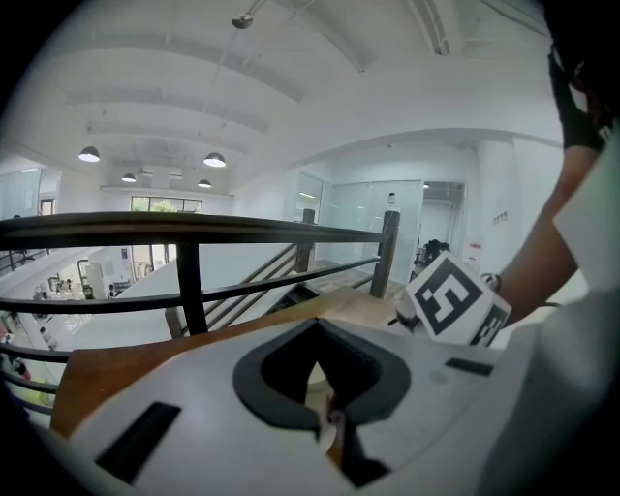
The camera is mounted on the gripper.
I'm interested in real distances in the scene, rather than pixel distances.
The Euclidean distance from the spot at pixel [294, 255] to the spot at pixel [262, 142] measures 343 cm.
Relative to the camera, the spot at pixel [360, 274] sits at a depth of 352 cm.
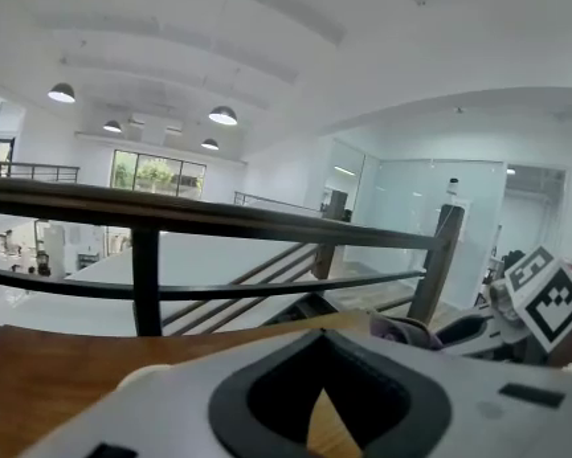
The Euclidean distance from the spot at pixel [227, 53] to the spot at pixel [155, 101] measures 270 cm.
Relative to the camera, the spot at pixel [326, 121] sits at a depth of 254 cm.
